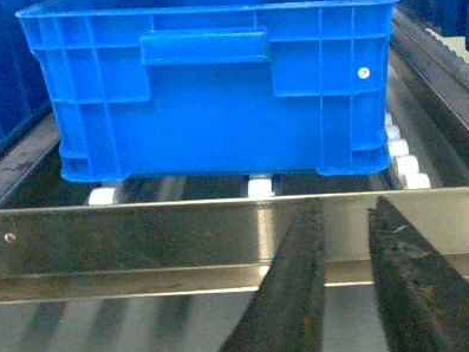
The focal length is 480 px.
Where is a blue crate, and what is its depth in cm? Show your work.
Position in the image: (193, 66)
Edges: (44, 73), (387, 63)
Apparent span = √((387 - 44)² + (73 - 63)²) = 343 px
Physical span ≈ 29.6 cm
Depth = focal length × physical span / apparent span = 480 × 29.6 / 343 = 41.4 cm
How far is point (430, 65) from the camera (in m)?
0.711
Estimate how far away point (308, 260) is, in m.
0.081
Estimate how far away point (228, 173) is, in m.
0.449
